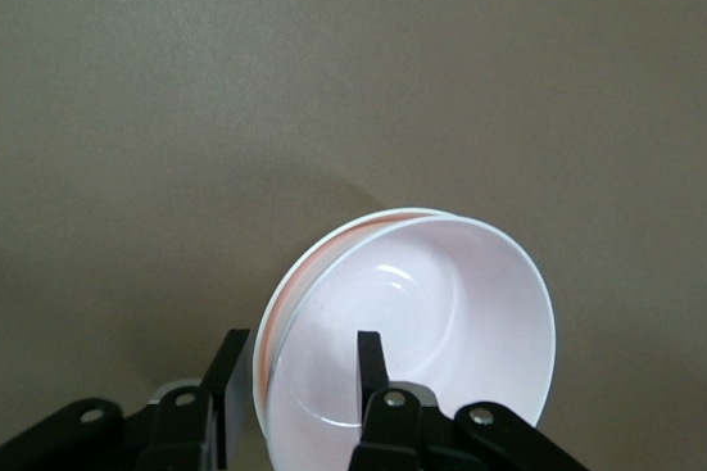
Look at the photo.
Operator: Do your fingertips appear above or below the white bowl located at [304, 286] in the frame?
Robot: Below.
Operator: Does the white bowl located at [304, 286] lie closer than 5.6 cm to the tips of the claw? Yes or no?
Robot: Yes.
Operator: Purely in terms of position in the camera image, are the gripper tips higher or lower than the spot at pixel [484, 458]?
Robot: Higher.
